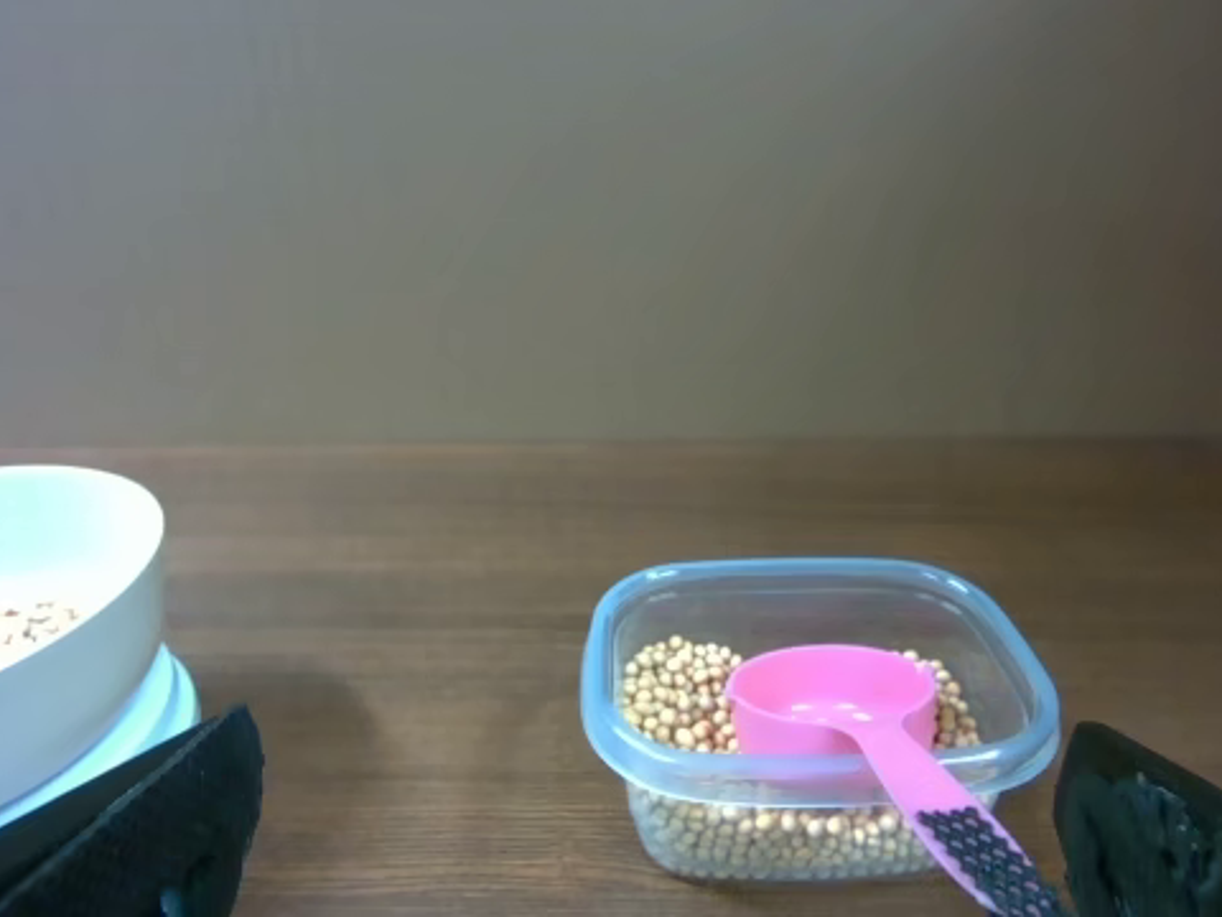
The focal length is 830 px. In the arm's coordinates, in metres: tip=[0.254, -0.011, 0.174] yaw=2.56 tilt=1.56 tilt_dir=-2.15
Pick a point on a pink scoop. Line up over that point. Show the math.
Pink scoop: pixel (826, 699)
Going straight down, the gripper lands: below the picture
Gap right in the picture ≈ 0.066 m
Gap up in the picture ≈ 0.184 m
Picture right, in the arm's axes = (cos(yaw), sin(yaw)) = (cos(2.56), sin(2.56)) = (-0.836, 0.549)
Picture up, in the arm's axes = (-sin(yaw), cos(yaw)) = (-0.549, -0.836)
Move = gap right · picture right + gap up · picture up = 0.066 · (-0.836, 0.549) + 0.184 · (-0.549, -0.836) = (-0.156, -0.118) m
Target = tip + move = (0.254, -0.011) + (-0.156, -0.118) = (0.098, -0.129) m
Length of the move = √((-0.156)² + (-0.118)²) = 0.196 m
Lined up before moving (within 0.02 m)? 0.196 ≥ 0.02, so no
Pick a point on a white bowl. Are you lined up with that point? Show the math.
White bowl: pixel (34, 533)
Going straight down, the gripper lands: below the picture
Gap right in the picture ≈ -0.268 m
Gap up in the picture ≈ 0.229 m
Picture right, in the arm's axes = (cos(yaw), sin(yaw)) = (cos(2.56), sin(2.56)) = (-0.836, 0.549)
Picture up, in the arm's axes = (-sin(yaw), cos(yaw)) = (-0.549, -0.836)
Move = gap right · picture right + gap up · picture up = -0.268 · (-0.836, 0.549) + 0.229 · (-0.549, -0.836) = (0.098, -0.339) m
Target = tip + move = (0.254, -0.011) + (0.098, -0.339) = (0.352, -0.350) m
Length of the move = √(0.098² + (-0.339)²) = 0.353 m
Lined up (within 0.02 m)? 0.353 ≥ 0.02, so no
